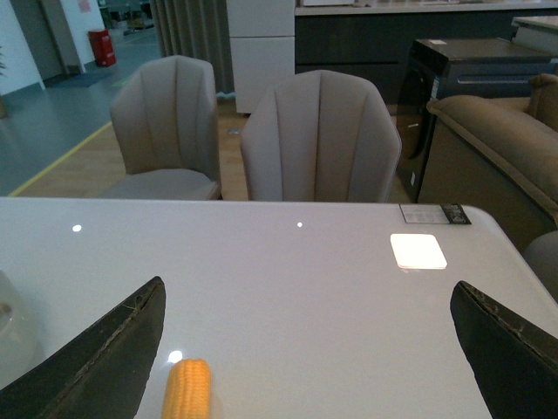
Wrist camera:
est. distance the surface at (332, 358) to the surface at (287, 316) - 3.8 in
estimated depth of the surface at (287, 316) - 21.1 in
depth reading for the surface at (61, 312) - 21.4 in
